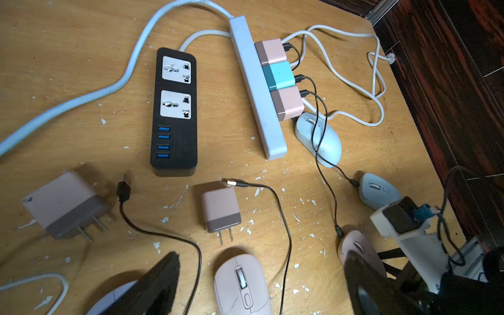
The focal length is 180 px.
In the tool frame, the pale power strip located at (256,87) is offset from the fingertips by 0.3 cm to the left, 5.9 cm up and 21.5 cm forward.
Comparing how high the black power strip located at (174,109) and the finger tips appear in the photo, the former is higher.
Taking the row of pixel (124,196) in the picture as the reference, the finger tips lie below it.
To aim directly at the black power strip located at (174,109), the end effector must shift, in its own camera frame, up.
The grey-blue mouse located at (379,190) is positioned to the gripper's right.
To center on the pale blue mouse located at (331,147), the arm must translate right.
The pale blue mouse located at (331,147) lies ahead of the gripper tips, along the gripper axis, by 22.1 cm.
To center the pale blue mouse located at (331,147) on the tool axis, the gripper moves 12.8 cm to the right and 3.4 cm down.
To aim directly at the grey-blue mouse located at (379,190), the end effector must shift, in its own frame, down.
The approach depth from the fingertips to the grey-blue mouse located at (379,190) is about 21.0 cm.
